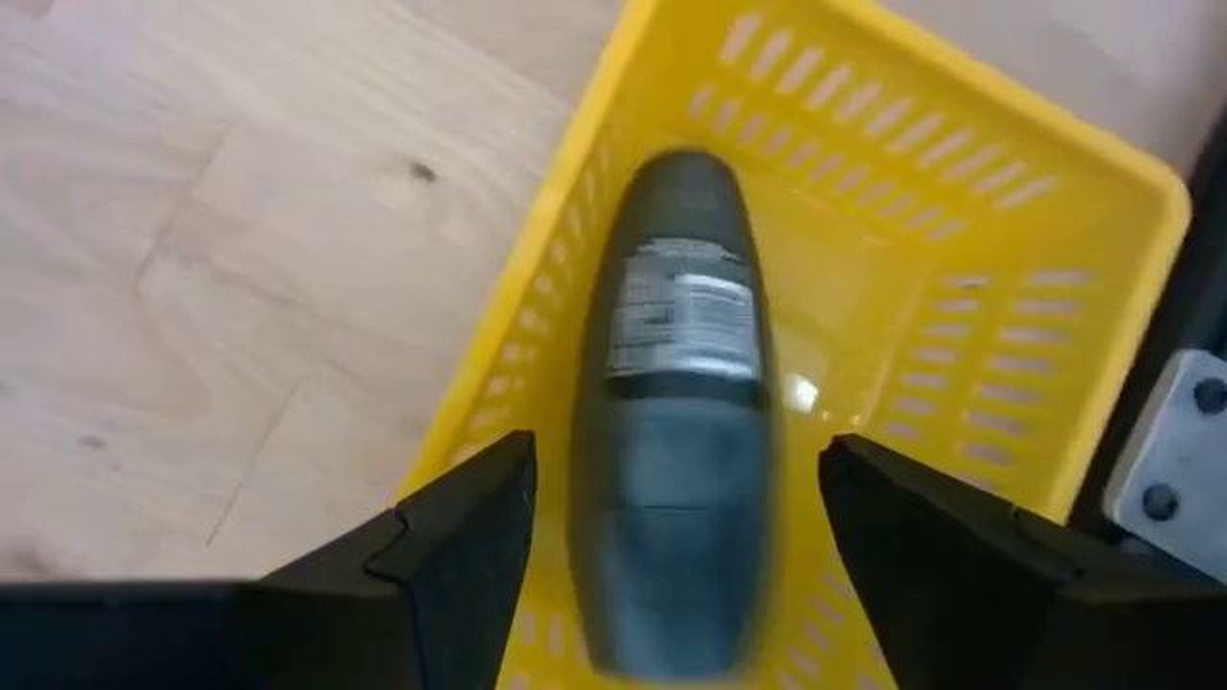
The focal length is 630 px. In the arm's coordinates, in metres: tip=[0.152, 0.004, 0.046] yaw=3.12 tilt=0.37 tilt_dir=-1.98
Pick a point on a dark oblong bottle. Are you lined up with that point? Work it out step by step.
Dark oblong bottle: at (675, 386)
Going straight down, the gripper lands at: (658, 442)
Offset right in the picture ~ 0.004 m
Offset up in the picture ~ 0.011 m
Picture right, in the arm's axes = (cos(yaw), sin(yaw)) = (cos(3.12), sin(3.12)) = (-1.000, 0.022)
Picture up, in the arm's axes = (-sin(yaw), cos(yaw)) = (-0.022, -1.000)
Move = offset right * picture right + offset up * picture up = 0.004 * (-1.000, 0.022) + 0.011 * (-0.022, -1.000) = (-0.004, -0.011) m
New position = tip + move = (0.152, 0.004) + (-0.004, -0.011) = (0.148, -0.007) m
Distance to move = sqrt((-0.004)**2 + (-0.011)**2) = 0.012 m
Lined up (within 0.02 m)? 0.012 < 0.02, so yes
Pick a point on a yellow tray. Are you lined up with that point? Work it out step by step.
Yellow tray: at (902, 288)
Going straight down, the gripper lands at: (658, 442)
Offset right in the picture ~ 0.075 m
Offset up in the picture ~ 0.034 m
Picture right, in the arm's axes = (cos(yaw), sin(yaw)) = (cos(3.12), sin(3.12)) = (-1.000, 0.022)
Picture up, in the arm's axes = (-sin(yaw), cos(yaw)) = (-0.022, -1.000)
Move = offset right * picture right + offset up * picture up = 0.075 * (-1.000, 0.022) + 0.034 * (-0.022, -1.000) = (-0.076, -0.032) m
New position = tip + move = (0.152, 0.004) + (-0.076, -0.032) = (0.076, -0.028) m
Distance to move = sqrt((-0.076)**2 + (-0.032)**2) = 0.082 m
Lined up (within 0.02 m)? 0.082 >= 0.02, so no
